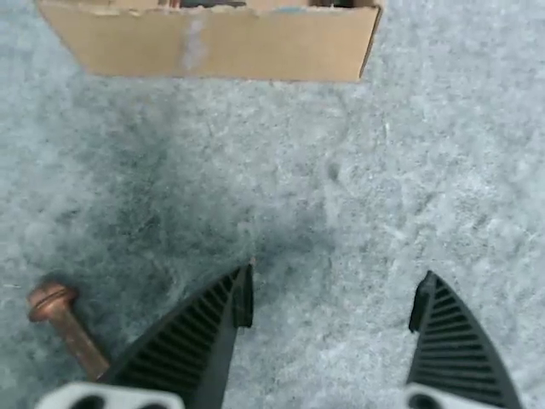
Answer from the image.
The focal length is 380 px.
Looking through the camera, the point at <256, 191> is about 18.7 centimetres away.
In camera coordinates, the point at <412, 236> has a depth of 18.0 centimetres.
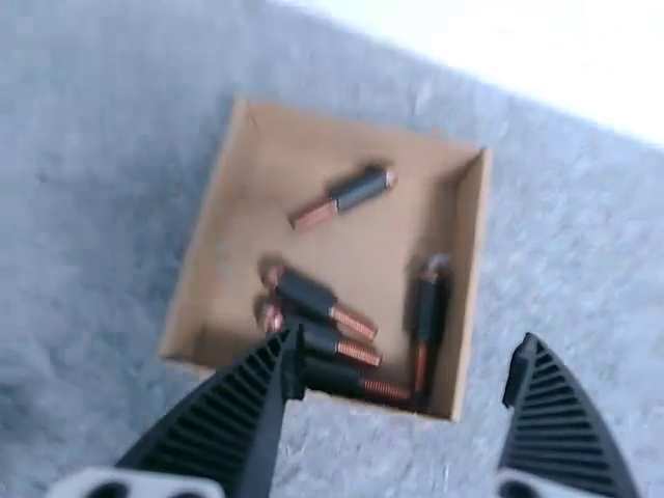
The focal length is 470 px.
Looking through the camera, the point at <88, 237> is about 28.9 centimetres away.
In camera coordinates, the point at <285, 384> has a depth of 11.0 centimetres.
